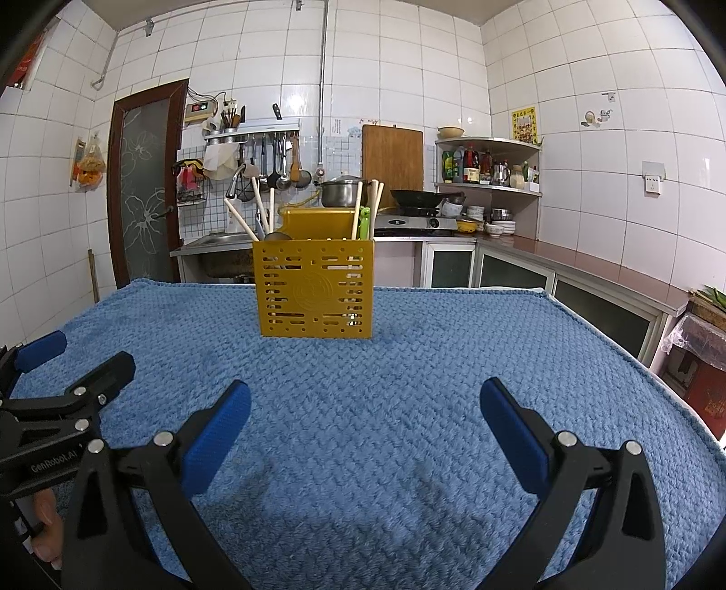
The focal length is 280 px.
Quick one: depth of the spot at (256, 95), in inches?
Roughly 52.1 in.

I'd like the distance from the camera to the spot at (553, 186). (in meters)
Its depth is about 1.341 m.

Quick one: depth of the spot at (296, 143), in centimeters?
It's 147.1 cm away.

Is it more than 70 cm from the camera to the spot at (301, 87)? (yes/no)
yes

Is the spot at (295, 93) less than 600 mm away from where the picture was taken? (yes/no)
no

